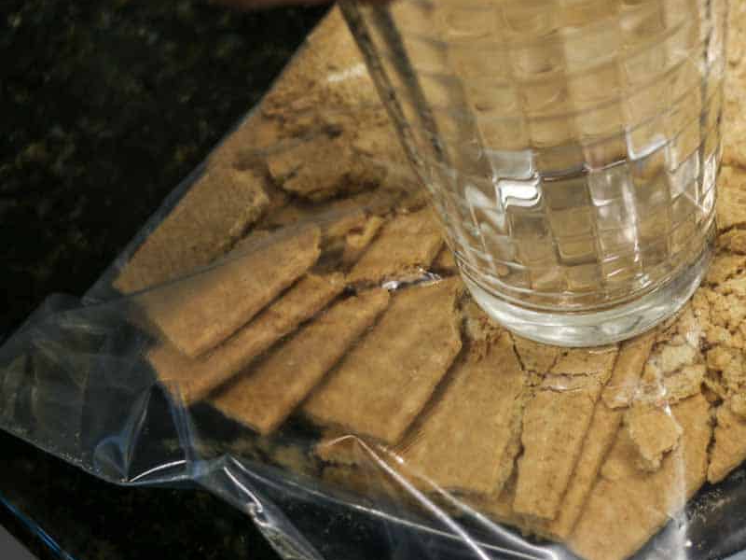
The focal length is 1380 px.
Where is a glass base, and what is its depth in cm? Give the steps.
Location: (597, 319)
Edge pixels: (496, 321), (690, 297)
Apparent size = sqrt((690 - 496)^2 + (321 - 297)^2) = 195 px
Real size ≈ 4.8 cm
Depth = focal length * real size / apparent size = 1380 * 4.8 / 195 = 34.0 cm
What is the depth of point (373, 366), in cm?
34.0
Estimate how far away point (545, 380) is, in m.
0.337
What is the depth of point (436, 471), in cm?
33.2
